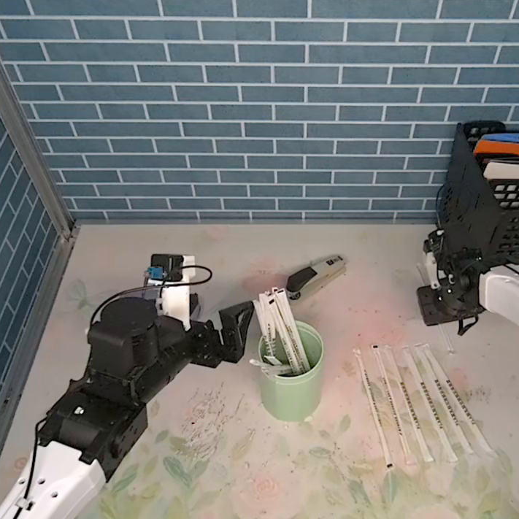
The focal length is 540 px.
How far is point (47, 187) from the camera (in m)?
1.17
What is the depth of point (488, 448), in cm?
90.1
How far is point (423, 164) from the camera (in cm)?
114.8
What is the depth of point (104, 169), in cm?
115.9
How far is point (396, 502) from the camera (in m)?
0.85
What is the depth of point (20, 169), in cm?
110.1
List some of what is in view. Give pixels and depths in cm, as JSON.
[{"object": "black mesh file holder", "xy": [476, 209], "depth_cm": 97.1}, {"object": "green cylindrical cup", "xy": [295, 396], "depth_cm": 87.4}]
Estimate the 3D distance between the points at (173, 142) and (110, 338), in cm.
67.1
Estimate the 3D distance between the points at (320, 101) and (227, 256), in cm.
38.7
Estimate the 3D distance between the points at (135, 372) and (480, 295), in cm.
45.6
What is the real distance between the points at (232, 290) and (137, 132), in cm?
37.3
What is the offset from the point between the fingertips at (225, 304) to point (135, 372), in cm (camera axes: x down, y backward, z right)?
5.9, 19.2, -6.6
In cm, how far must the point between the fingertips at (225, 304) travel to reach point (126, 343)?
22.5
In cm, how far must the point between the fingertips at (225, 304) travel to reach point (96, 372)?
22.8
